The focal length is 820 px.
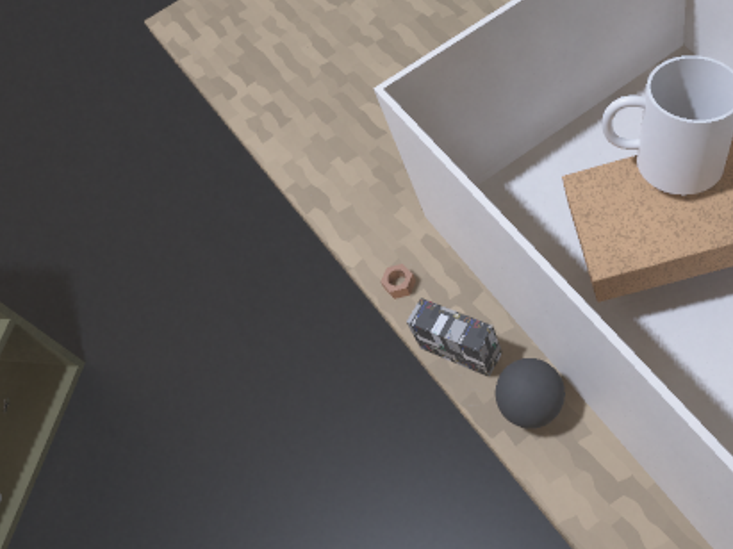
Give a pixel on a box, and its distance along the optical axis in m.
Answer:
[691, 227], 0.733 m

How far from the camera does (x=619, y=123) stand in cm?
94.0

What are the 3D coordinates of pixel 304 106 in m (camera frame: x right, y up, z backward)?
(-0.079, 0.227, -1.105)

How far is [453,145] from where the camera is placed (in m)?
0.881

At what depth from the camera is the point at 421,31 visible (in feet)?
3.664

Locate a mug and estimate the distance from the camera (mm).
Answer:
(680,141), 679 mm

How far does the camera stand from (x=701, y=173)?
708mm

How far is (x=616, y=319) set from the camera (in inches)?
32.19

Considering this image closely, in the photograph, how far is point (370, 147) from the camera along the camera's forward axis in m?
1.036

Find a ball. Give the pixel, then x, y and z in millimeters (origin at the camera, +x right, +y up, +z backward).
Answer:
(530, 393), at (153, -108, -742)

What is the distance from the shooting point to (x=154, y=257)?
6.772ft

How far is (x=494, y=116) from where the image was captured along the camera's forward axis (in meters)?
0.883
